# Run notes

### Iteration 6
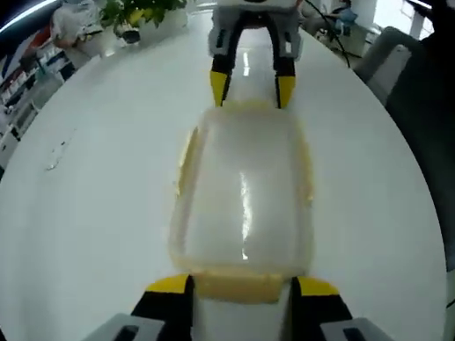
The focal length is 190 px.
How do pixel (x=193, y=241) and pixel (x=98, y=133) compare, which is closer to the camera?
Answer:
Pixel (x=193, y=241).
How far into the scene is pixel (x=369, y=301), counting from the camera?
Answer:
Roughly 3.5 inches.

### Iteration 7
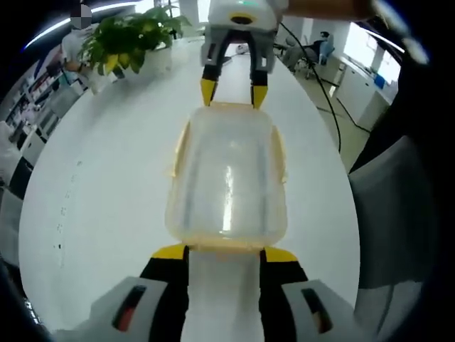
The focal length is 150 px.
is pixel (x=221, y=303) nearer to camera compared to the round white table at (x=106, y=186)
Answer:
Yes.
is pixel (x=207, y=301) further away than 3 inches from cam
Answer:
Yes.
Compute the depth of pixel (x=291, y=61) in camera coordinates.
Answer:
Roughly 79.1 inches.

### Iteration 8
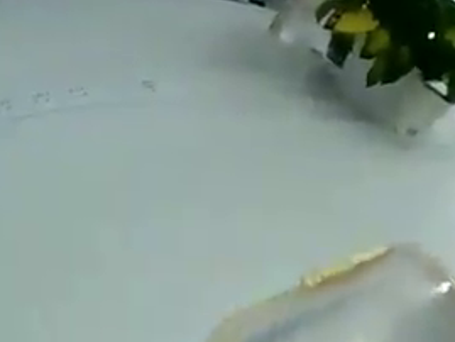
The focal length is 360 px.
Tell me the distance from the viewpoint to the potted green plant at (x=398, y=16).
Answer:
Roughly 17.8 inches.

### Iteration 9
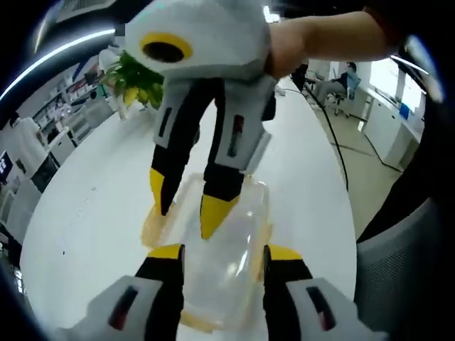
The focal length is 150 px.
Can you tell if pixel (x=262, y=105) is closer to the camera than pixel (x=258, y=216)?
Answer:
Yes.
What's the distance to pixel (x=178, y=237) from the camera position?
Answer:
Roughly 8.3 inches.
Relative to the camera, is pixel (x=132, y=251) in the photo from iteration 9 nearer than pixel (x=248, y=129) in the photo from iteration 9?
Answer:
No.
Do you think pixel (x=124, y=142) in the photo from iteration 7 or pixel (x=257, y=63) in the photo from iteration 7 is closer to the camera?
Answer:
Pixel (x=257, y=63) in the photo from iteration 7.
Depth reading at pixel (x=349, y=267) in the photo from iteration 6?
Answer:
Roughly 4.3 inches.
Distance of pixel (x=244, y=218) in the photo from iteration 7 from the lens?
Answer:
Roughly 7.1 inches.
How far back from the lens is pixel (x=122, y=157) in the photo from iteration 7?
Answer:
Roughly 9.6 inches.
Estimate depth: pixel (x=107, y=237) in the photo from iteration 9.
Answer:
Roughly 8.2 inches.
